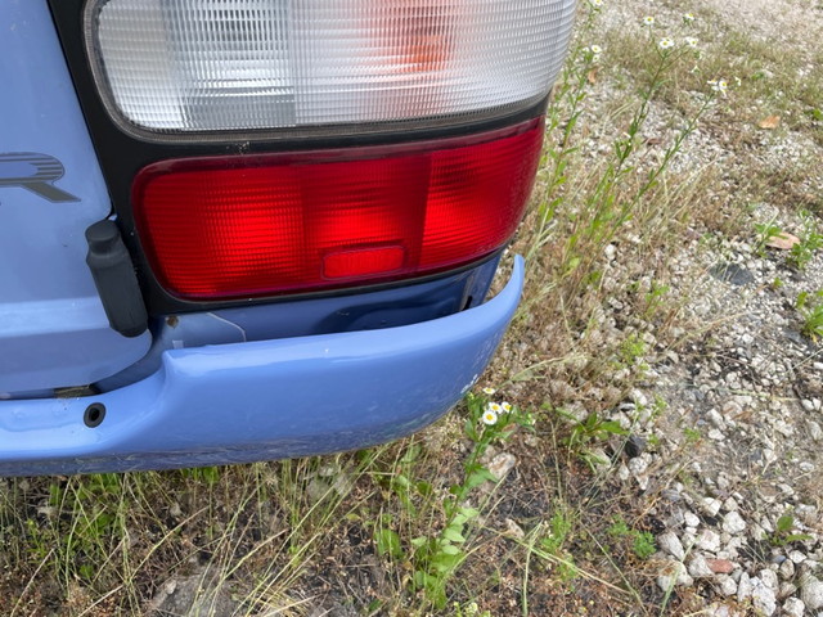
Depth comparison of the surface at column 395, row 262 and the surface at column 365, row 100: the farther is the surface at column 395, row 262.
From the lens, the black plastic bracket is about 59.5 centimeters away.
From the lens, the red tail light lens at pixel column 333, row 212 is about 60.7 centimeters away.
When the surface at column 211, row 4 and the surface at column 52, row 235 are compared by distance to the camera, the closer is the surface at column 211, row 4.
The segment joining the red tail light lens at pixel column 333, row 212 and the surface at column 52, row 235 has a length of 18.7 centimeters.
